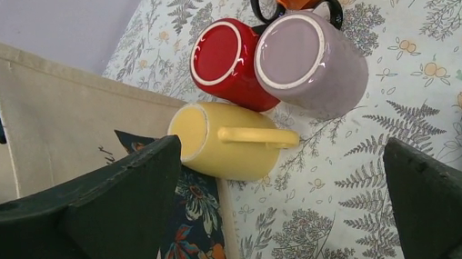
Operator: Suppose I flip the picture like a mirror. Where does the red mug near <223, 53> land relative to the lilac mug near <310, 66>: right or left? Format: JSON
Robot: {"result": "right"}
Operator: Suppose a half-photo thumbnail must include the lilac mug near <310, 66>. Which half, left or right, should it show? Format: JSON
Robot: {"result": "right"}
